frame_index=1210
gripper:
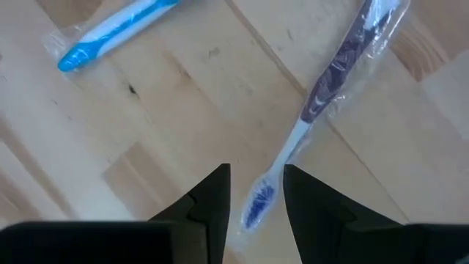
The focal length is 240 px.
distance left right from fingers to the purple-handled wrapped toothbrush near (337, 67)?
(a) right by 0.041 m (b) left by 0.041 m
(a) right by 0.041 m
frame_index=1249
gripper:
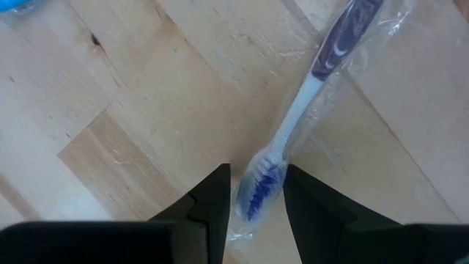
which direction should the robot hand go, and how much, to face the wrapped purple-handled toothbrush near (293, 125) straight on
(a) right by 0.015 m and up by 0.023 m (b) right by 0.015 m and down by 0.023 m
(a) right by 0.015 m and up by 0.023 m
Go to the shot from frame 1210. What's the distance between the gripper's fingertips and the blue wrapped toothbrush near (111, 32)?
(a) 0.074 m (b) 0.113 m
(b) 0.113 m
